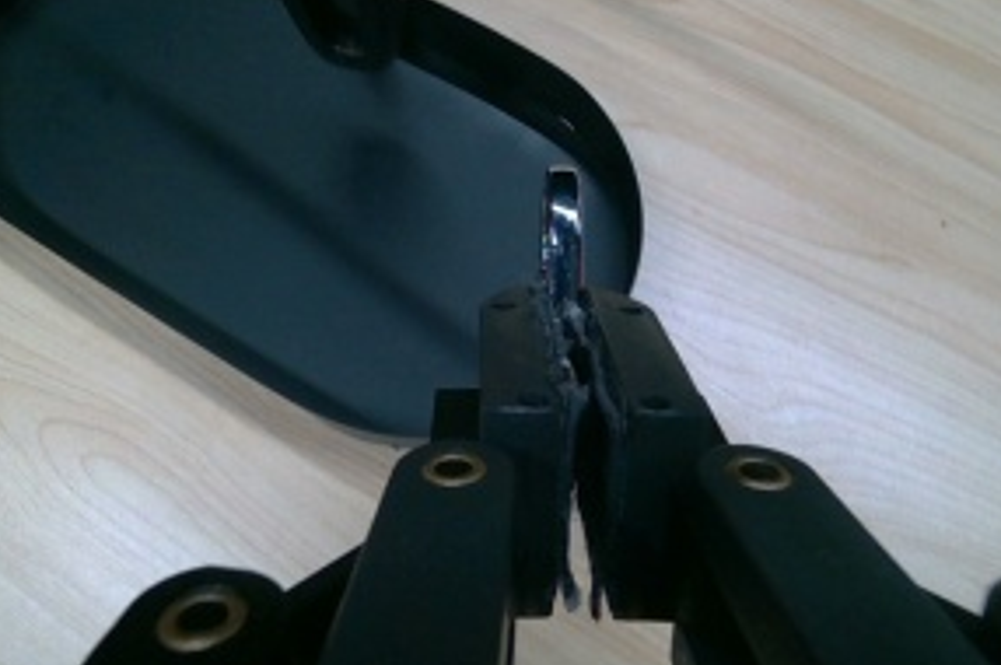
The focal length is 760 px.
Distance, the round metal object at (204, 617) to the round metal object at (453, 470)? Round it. My estimate is 3 centimeters.
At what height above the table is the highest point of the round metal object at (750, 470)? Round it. Its top is 18 centimeters up.
